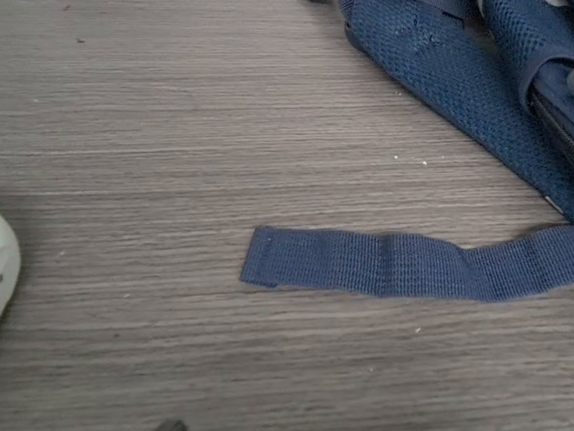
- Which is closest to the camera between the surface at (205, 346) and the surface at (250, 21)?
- the surface at (205, 346)
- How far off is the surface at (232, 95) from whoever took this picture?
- approx. 10.6 inches
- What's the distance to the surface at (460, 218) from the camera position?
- approx. 7.6 inches
